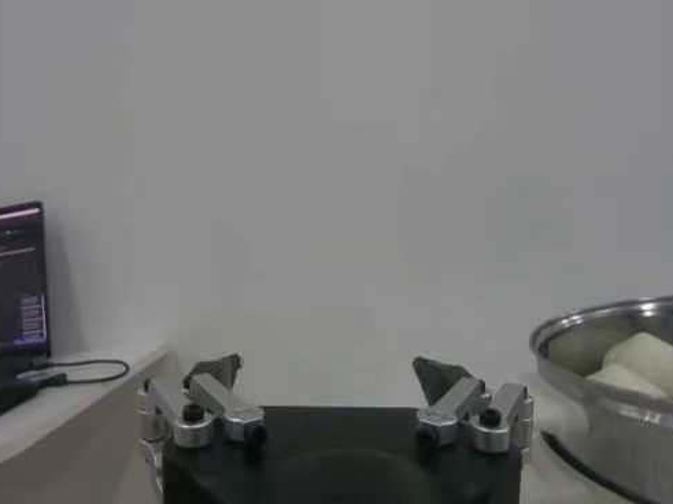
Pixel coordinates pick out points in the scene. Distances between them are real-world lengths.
the spot at pixel (500, 288) / the spot at pixel (361, 25) distance: 434mm.
depth to the spot at pixel (432, 84): 658mm.
the spot at pixel (34, 363) depth (from camera): 629mm.
estimated depth of the spot at pixel (500, 288): 666mm.
estimated depth of the spot at pixel (361, 25): 661mm.
